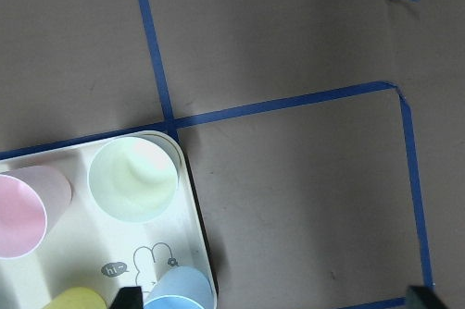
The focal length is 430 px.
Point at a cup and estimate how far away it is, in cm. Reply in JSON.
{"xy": [8, 210], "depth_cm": 41.3}
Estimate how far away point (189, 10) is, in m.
0.422
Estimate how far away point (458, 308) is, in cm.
47.4
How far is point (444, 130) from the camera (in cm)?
44.2
